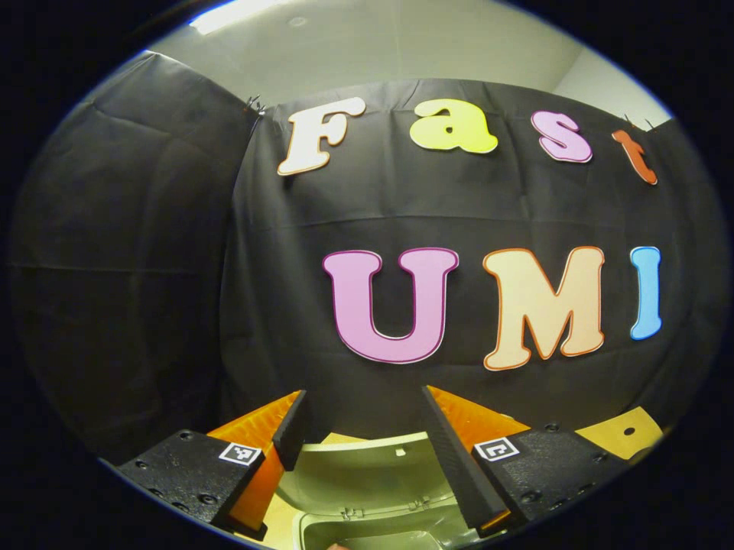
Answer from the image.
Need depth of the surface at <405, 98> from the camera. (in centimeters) It's roughly 52.9 centimeters from the lens.
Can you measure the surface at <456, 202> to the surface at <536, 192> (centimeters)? 20.7 centimeters
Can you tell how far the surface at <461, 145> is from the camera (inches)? About 19.1 inches from the camera.
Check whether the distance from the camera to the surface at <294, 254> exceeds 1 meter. Nope
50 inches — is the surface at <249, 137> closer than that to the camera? Yep
